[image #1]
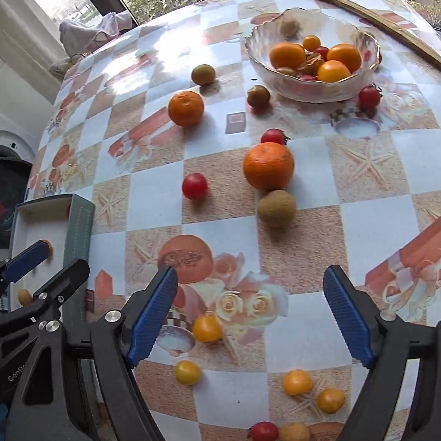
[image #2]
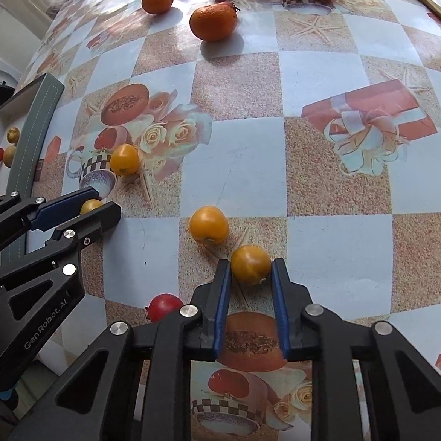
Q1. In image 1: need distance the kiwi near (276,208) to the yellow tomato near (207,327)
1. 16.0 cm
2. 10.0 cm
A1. 2

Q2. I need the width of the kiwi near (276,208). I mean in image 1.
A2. 2.8 cm

